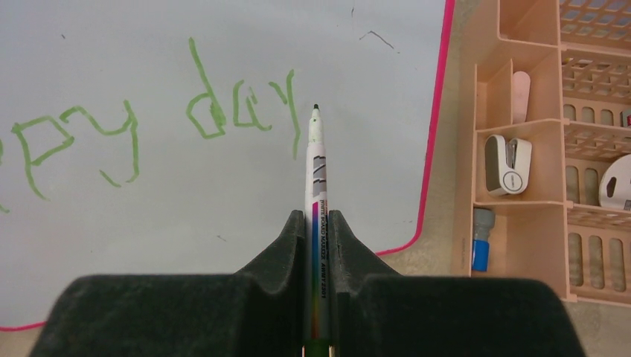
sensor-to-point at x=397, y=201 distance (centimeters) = 28.2
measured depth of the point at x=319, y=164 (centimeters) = 15.6
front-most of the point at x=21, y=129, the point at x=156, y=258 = point at x=21, y=129
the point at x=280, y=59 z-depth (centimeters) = 19.1
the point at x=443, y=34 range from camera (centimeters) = 19.7
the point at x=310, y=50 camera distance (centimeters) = 19.0
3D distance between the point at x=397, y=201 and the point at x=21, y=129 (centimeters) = 26.6
